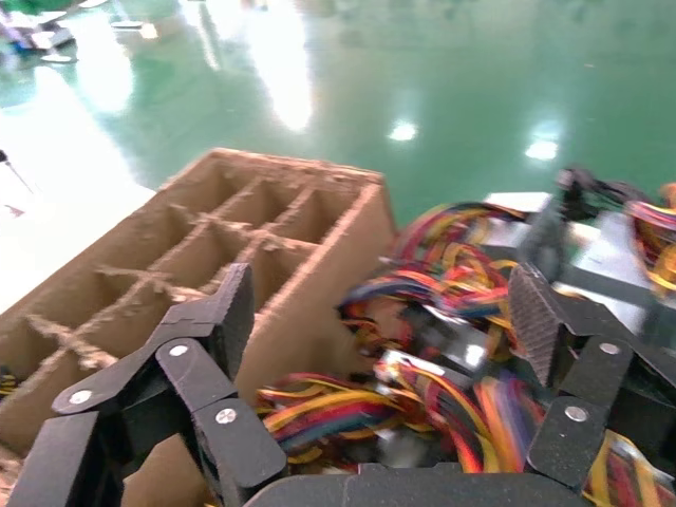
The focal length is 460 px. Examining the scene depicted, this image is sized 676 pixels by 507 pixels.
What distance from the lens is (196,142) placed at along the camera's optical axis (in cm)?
270.7

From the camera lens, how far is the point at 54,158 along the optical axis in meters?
2.94

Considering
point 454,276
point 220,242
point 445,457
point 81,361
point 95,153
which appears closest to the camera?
point 445,457

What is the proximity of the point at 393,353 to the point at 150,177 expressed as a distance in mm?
2440

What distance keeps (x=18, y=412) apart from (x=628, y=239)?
0.56 metres

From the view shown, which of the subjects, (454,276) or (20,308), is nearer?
(454,276)

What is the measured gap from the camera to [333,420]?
0.29 metres

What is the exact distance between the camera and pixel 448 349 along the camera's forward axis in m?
0.36

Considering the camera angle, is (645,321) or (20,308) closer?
(645,321)

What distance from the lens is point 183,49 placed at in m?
3.98

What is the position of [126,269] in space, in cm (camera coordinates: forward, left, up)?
(54.0, 24.5, -1.9)

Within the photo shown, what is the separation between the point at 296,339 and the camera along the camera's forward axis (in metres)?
0.41

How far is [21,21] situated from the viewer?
16.337 feet

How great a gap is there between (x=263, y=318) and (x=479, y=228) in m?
0.23

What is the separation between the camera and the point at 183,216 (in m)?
0.56

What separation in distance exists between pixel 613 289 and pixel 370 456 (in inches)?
9.59

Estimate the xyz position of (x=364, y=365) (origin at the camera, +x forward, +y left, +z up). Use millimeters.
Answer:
(465, -28, -114)

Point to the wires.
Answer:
(449, 390)
